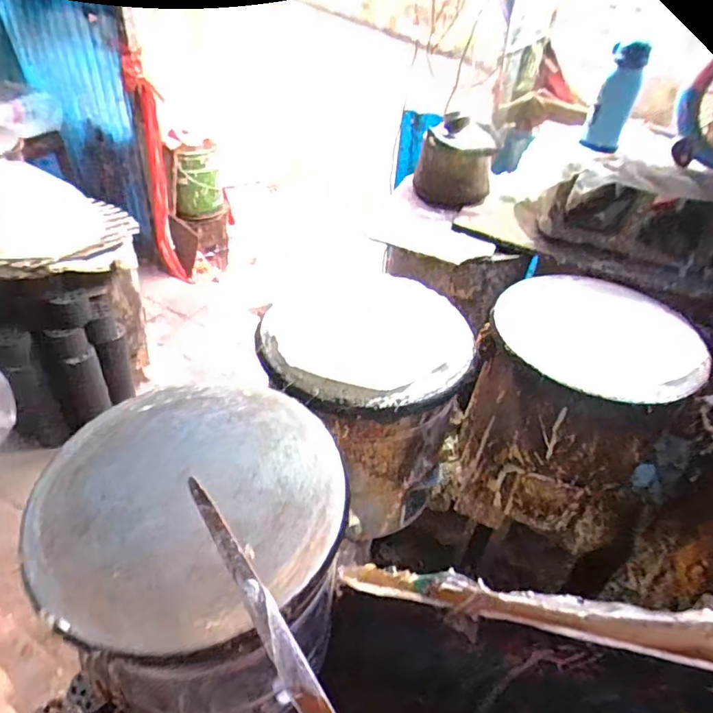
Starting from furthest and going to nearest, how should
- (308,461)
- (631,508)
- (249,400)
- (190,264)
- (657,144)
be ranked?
(190,264), (631,508), (657,144), (249,400), (308,461)

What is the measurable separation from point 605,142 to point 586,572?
42.76 inches

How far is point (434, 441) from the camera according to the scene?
98.0 cm

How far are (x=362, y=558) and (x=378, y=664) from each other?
0.603 meters

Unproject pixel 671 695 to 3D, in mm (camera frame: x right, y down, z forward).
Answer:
(451, 485, 760)

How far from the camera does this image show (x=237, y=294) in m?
2.660

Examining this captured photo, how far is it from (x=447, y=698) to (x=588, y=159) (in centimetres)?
133.8

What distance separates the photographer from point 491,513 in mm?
1192

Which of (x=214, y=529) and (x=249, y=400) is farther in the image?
(x=249, y=400)

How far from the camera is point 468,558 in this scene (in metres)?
1.390

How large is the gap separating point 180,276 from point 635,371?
218.4 cm

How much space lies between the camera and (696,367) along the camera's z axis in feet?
3.030

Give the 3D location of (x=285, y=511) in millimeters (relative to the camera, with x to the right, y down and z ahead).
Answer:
(-87, 191, 653)

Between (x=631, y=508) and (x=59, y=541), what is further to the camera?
(x=631, y=508)

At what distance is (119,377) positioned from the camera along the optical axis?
175.8cm

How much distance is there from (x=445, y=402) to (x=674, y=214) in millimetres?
672

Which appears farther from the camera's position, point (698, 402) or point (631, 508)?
point (631, 508)

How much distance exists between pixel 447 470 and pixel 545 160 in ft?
2.482

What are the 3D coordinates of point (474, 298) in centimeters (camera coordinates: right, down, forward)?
(28.2, -13.9, 127.4)

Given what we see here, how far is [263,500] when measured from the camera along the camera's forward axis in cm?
65.9

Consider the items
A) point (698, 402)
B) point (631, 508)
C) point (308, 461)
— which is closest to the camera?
point (308, 461)

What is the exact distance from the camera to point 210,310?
8.148 ft

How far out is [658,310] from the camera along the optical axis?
1006 millimetres
